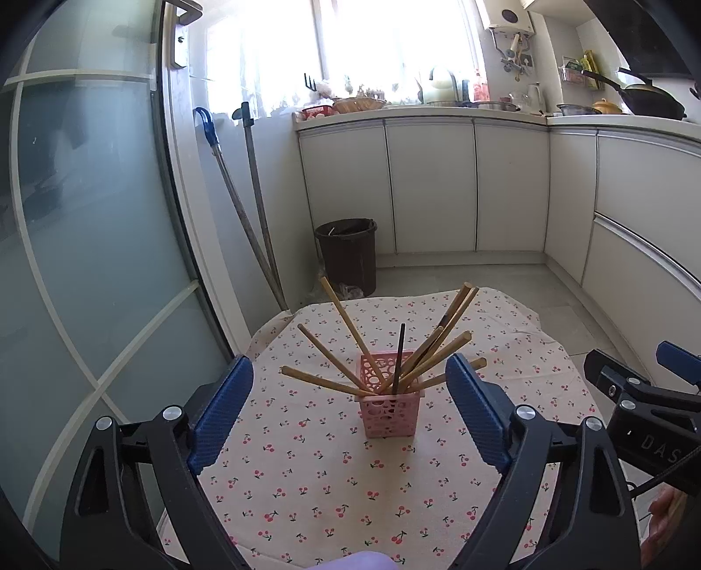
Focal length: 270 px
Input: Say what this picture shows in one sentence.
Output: A pink basket holding several wooden sticks and one dark stick stands on a cherry-patterned cloth in a kitchen, with black and blue gripper fingers in the foreground.
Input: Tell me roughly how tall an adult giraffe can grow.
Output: An adult male giraffe can grow to about 5.5 metres tall.
Input: Now determine: the surface at x=298, y=487 or the white cabinets located at x=438, y=184, which is farther from the camera?
Output: The white cabinets located at x=438, y=184.
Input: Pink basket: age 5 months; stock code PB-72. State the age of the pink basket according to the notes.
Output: 5 months
Input: 500 millimeters: is the dark brown bin located at x=348, y=254 farther than that from the camera?
Output: Yes.
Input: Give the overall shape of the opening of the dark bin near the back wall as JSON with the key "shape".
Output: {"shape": "round"}
Input: Tell me the distance from the camera to the surface at x=438, y=151.
Output: 1045 millimeters.
Input: How far is the white cabinets located at x=438, y=184 to the dark brown bin located at x=348, y=254?
Output: 530 millimeters.
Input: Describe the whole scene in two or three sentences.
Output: The view is of a bright kitchen with pale cabinets, a counter holding cookware and other items, and a window letting in light. In front is a surface covered by a white cloth with a small red print, on which a pink holder is filled with sticks. A frosted glass door is on the left, with two long handles and a dark bin behind it, and black gripper parts with blue pads reach in from the bottom and right.
